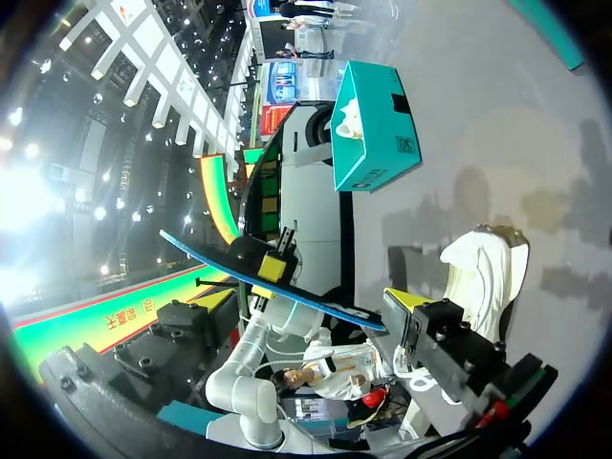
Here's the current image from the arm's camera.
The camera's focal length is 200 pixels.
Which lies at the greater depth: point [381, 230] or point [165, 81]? point [165, 81]
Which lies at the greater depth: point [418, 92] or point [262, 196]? point [262, 196]
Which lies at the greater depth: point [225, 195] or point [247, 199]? point [225, 195]
